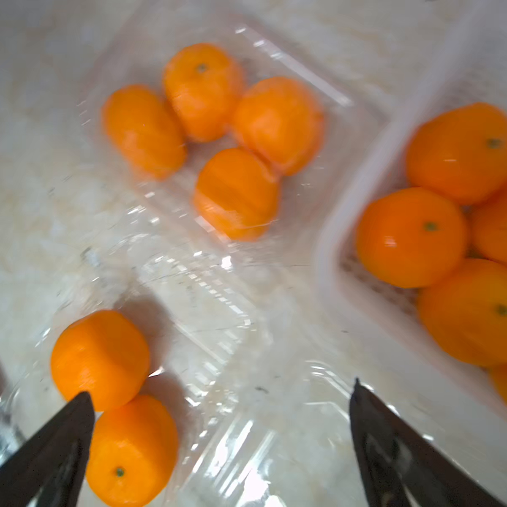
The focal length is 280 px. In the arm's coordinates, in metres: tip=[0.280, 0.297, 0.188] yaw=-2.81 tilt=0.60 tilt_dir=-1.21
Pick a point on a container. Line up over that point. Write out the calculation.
Container: at (166, 25)
Going straight down, the gripper lands at: (223, 333)
Error right in the picture ≈ -0.062 m
Error up in the picture ≈ 0.300 m
Picture right, in the arm's axes = (cos(yaw), sin(yaw)) = (cos(-2.81), sin(-2.81)) = (-0.946, -0.326)
Picture up, in the arm's axes = (-sin(yaw), cos(yaw)) = (0.326, -0.946)
Move = error right × picture right + error up × picture up = -0.062 × (-0.946, -0.326) + 0.300 × (0.326, -0.946) = (0.156, -0.264) m
Target = tip + move = (0.280, 0.297) + (0.156, -0.264) = (0.436, 0.033) m
Distance to move = √(0.156² + (-0.264)²) = 0.307 m
Lined up to begin with (within 0.02 m)? 0.307 ≥ 0.02, so no
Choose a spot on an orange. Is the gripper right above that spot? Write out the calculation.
Orange: at (101, 356)
Going straight down, the gripper lands at: (223, 333)
Error right in the picture ≈ -0.093 m
Error up in the picture ≈ -0.009 m
Picture right, in the arm's axes = (cos(yaw), sin(yaw)) = (cos(-2.81), sin(-2.81)) = (-0.946, -0.326)
Picture up, in the arm's axes = (-sin(yaw), cos(yaw)) = (0.326, -0.946)
Move = error right × picture right + error up × picture up = -0.093 × (-0.946, -0.326) + (-0.009) × (0.326, -0.946) = (0.085, 0.039) m
Target = tip + move = (0.280, 0.297) + (0.085, 0.039) = (0.365, 0.336) m
Distance to move = √(0.085² + 0.039²) = 0.094 m
Lined up (within 0.02 m)? 0.094 ≥ 0.02, so no
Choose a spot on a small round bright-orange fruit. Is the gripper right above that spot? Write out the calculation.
Small round bright-orange fruit: at (203, 80)
Going straight down, the gripper lands at: (223, 333)
Error right in the picture ≈ -0.017 m
Error up in the picture ≈ 0.200 m
Picture right, in the arm's axes = (cos(yaw), sin(yaw)) = (cos(-2.81), sin(-2.81)) = (-0.946, -0.326)
Picture up, in the arm's axes = (-sin(yaw), cos(yaw)) = (0.326, -0.946)
Move = error right × picture right + error up × picture up = -0.017 × (-0.946, -0.326) + 0.200 × (0.326, -0.946) = (0.081, -0.184) m
Target = tip + move = (0.280, 0.297) + (0.081, -0.184) = (0.361, 0.113) m
Distance to move = √(0.081² + (-0.184)²) = 0.201 m
Lined up (within 0.02 m)? 0.201 ≥ 0.02, so no
